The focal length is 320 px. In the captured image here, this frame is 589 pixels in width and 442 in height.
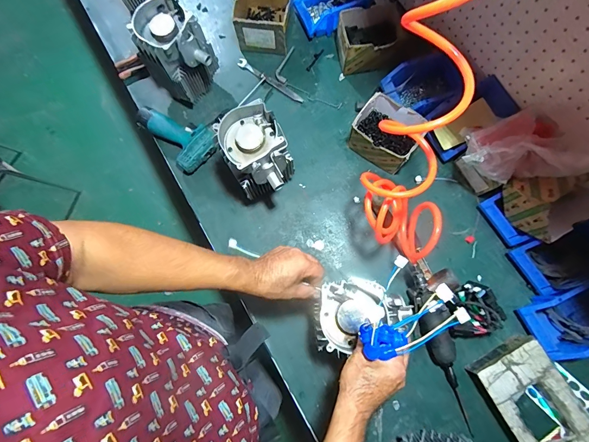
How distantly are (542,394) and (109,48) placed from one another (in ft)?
4.42

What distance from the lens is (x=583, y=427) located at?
59.5cm

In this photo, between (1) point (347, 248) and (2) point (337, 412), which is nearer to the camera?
(2) point (337, 412)

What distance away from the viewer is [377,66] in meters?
0.81

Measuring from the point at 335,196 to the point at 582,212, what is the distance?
0.50 metres

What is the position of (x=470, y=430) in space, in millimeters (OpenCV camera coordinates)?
(360, 430, 651)

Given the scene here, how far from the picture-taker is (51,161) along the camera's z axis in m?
1.58

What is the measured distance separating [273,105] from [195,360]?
26.48 inches

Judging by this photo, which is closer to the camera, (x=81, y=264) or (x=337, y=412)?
(x=81, y=264)

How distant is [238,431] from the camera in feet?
1.06

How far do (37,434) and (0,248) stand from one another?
0.533ft

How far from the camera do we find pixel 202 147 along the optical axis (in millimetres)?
752

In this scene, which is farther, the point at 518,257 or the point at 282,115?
the point at 282,115

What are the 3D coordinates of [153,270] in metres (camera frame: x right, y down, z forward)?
(-0.175, 0.062, 0.392)

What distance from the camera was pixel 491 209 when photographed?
714 millimetres

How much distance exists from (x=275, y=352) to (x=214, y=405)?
384 mm

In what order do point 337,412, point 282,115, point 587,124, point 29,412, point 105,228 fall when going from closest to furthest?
point 29,412, point 105,228, point 337,412, point 587,124, point 282,115

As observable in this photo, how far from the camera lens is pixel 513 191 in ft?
2.11

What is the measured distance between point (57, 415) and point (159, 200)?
1480 millimetres

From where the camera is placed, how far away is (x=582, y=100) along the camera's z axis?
0.59m

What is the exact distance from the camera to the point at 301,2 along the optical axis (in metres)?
0.84

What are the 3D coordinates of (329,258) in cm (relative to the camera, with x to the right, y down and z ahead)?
(8.0, 8.7, 73.1)

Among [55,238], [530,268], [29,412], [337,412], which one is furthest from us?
[530,268]
